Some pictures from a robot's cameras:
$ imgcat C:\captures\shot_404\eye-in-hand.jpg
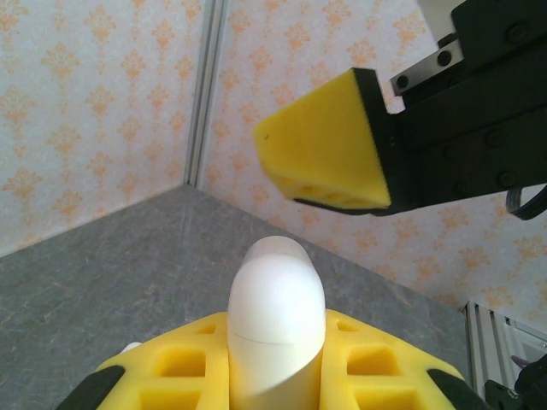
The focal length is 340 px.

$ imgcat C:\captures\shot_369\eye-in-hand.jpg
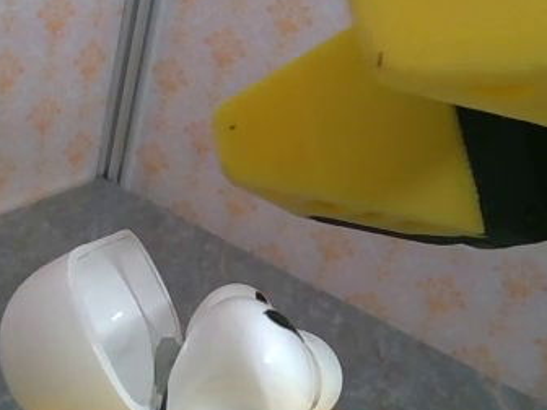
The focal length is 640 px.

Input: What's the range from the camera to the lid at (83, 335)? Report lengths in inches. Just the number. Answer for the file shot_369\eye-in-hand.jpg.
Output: 2.8
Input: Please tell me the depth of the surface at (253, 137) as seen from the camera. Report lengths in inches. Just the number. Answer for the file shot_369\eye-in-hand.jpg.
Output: 4.9
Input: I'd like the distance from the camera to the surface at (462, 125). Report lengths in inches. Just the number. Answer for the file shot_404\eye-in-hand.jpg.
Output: 5.0
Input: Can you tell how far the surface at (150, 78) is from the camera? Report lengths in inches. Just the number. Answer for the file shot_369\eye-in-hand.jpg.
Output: 34.0
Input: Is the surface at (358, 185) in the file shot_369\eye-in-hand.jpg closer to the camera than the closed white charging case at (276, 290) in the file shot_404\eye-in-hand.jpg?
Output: No.
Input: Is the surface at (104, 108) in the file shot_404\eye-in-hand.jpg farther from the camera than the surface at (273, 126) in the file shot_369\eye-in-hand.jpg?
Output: Yes.
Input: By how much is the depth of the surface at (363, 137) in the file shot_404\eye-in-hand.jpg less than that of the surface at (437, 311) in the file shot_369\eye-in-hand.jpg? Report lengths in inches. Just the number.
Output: 25.6
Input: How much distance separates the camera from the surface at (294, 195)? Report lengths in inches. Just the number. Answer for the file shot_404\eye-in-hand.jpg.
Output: 5.0
